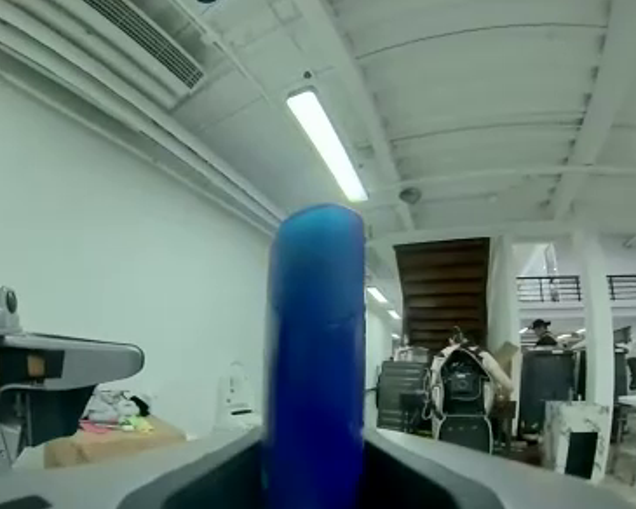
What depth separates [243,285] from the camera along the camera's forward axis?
2.911m

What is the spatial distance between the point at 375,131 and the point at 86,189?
2176mm

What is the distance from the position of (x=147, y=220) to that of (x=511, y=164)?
333.6 cm

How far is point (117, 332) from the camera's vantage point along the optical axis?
1609 millimetres

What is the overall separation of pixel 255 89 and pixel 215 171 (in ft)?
2.555

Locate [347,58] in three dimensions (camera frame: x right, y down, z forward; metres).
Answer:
(0.176, -1.168, 1.418)

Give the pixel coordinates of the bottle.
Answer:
[316, 424]

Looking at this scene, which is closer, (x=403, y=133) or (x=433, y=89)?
(x=433, y=89)

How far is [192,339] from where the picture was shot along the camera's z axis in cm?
219.5

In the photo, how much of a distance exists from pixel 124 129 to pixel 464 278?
435.7cm

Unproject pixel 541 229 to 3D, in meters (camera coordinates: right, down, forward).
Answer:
(2.642, -0.392, 2.638)

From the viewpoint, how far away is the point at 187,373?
2055mm

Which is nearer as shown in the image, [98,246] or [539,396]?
[98,246]

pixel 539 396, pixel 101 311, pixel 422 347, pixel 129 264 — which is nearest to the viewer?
pixel 101 311

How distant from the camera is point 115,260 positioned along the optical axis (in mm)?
1699

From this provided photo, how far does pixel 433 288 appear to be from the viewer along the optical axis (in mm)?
3882

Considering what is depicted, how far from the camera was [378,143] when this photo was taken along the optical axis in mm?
2055

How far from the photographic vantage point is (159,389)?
178.8 centimetres
